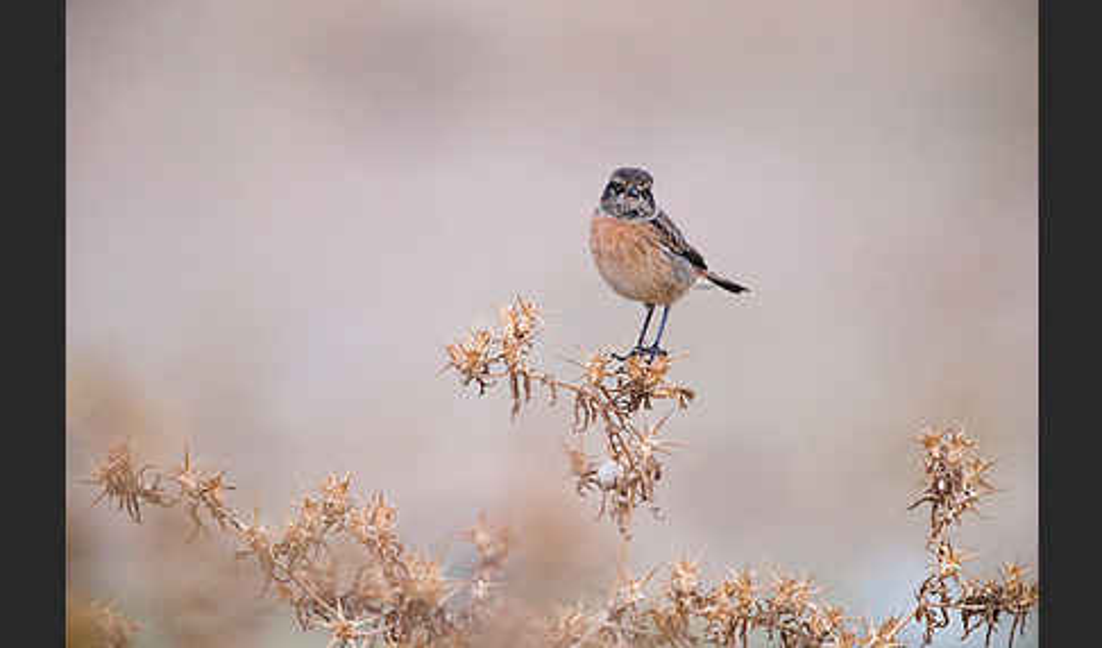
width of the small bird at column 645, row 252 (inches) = 2.0
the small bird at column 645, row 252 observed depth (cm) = 134.0
